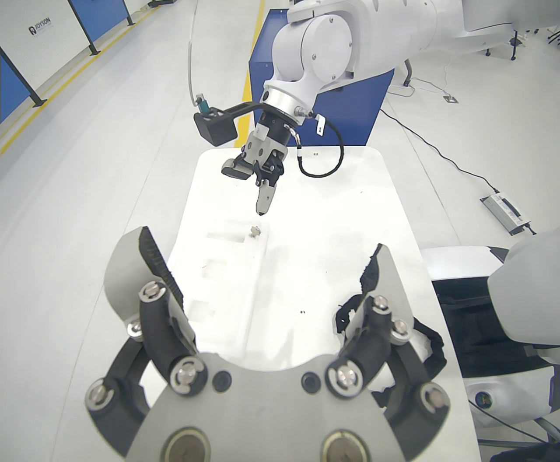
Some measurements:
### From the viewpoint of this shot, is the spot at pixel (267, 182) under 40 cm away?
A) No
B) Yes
B

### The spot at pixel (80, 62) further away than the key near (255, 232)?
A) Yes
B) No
A

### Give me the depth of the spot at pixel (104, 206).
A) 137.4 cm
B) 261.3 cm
A

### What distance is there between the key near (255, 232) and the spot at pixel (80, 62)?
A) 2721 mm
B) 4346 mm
B

